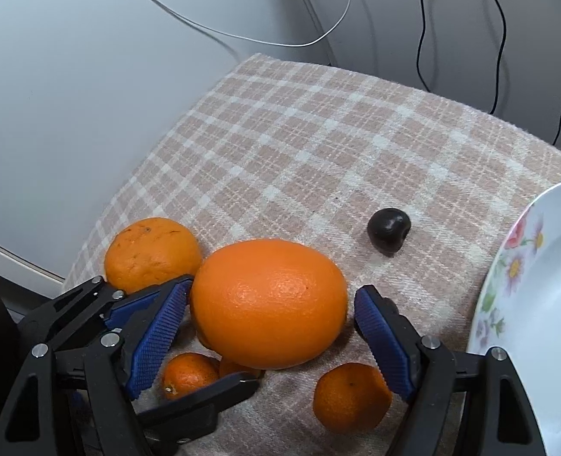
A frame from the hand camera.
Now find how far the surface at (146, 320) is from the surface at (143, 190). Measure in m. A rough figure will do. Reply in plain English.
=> I'd say 0.24 metres.
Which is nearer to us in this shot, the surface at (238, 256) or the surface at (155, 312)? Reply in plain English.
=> Going with the surface at (155, 312).
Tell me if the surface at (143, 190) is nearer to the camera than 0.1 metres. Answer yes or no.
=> no
